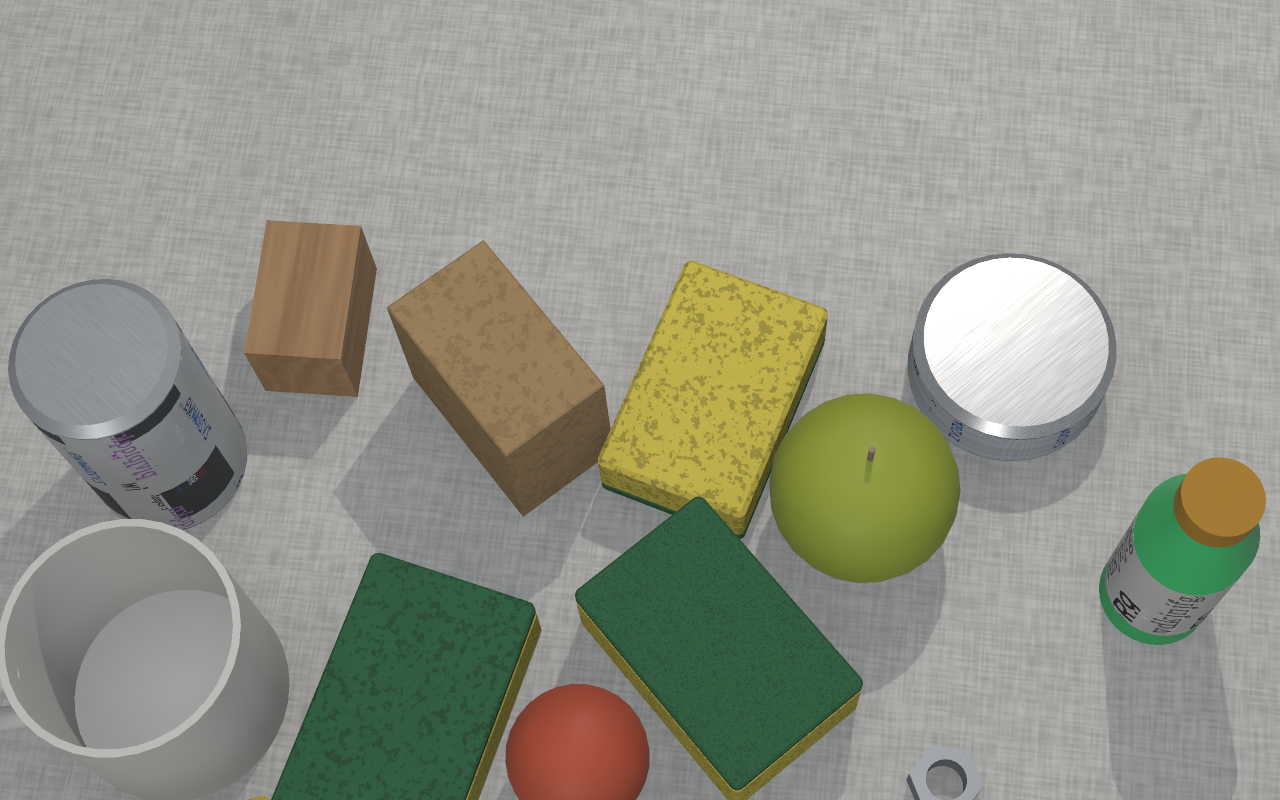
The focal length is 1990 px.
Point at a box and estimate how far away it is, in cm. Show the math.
Pixel: (503, 376)
Edge pixels: (427, 279), (581, 473)
Size in pixels = sqrt((581 - 427)^2 + (473 - 279)^2) = 248 px
True size: about 10.8 cm
Distance = focal length * true size / size in pixels = 1990 * 10.8 / 248 = 86.7 cm
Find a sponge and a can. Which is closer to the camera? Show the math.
Sponge: at (713, 396), depth: about 83.1 cm
Can: at (128, 403), depth: about 74.3 cm
Compare the depths: 74.3 < 83.1
Answer: can
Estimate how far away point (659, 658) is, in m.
0.783
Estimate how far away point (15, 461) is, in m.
0.867
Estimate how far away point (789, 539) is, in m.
0.801
